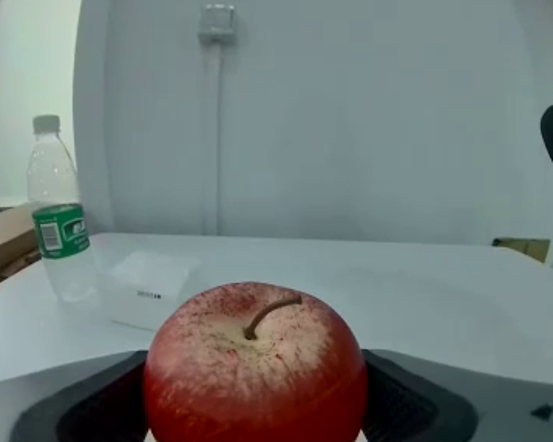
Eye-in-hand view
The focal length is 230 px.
Where along the depth axis is pixel column 308, row 101, counting from the camera? In meters, please.
Answer: about 0.534 meters
pixel column 64, row 376 vs pixel column 275, row 87, which is further away
Answer: pixel column 275, row 87
Pixel column 54, row 353 closer than pixel column 42, row 289?
Answer: yes
Estimate the distance from the camera to pixel column 399, row 203. In meters, please.
Answer: about 0.602 meters
Say how far pixel column 275, row 87 is from pixel column 42, row 289. In meters, please.
Answer: about 0.605 meters
What's the camera depth reading for pixel column 462, row 184? In meters, please.
Answer: about 0.602 meters
